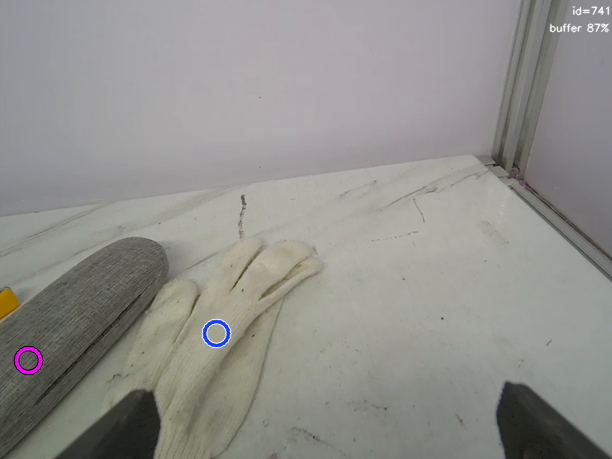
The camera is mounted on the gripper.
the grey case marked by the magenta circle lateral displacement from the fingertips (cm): left 15.8
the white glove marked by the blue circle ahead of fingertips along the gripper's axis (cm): 10.2
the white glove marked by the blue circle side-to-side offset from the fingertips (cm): left 6.4
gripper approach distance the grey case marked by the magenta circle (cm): 7.7
